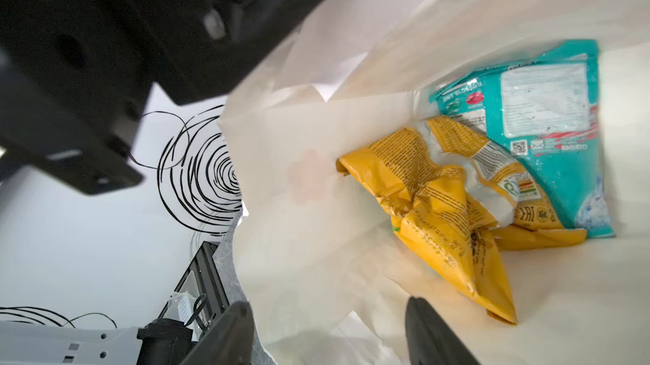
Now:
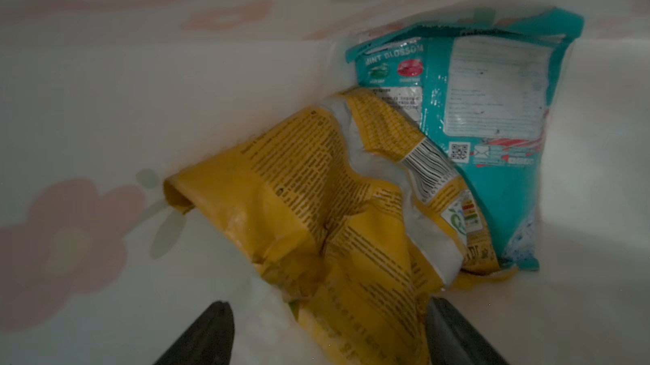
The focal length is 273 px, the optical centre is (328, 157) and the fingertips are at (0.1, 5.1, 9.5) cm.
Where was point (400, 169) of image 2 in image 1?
[466, 159]
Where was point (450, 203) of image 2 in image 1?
[505, 177]
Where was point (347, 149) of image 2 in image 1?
[428, 149]
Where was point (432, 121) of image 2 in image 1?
[495, 129]
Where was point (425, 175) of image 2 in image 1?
[489, 163]
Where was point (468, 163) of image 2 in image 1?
[527, 154]
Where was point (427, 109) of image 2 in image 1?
[490, 122]
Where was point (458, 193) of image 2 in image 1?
[513, 171]
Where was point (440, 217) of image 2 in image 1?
[497, 185]
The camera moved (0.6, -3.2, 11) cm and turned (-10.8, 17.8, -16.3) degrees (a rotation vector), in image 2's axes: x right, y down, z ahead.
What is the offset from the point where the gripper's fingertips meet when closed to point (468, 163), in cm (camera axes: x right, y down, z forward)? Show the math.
In image 1: (527, 154)
Lens distortion: small
With the camera's turn undone = (527, 154) rotated by (10.8, -17.8, 16.3) degrees = (420, 144)
Parallax in x = 420 − 468 = -48 px
Pixels from centre = 420 − 328 = 92 px
Depth = (focal length × move right − pixels from centre × move ahead) / parallax = (273 × 0.6 − 92 × 11) / (-48) = (163.8 − 1012) / (-48) = -848.2 / (-48) = 17.7 cm
Right of the camera = (x − centre x) × depth / focal length = (468 − 328) × 17.7 / 273 = 9.1 cm
Down from the camera = (y − centre y) × depth / focal length = (163 − 157) × 17.7 / 273 = 0.4 cm
Offset = (right, down, depth) − fingertips = (9.1, 0.4, 17.7) − (0.1, 5.1, 9.5) = (9.0, -4.7, 8.2) cm
If I closed now, would that point be between the fingertips? no
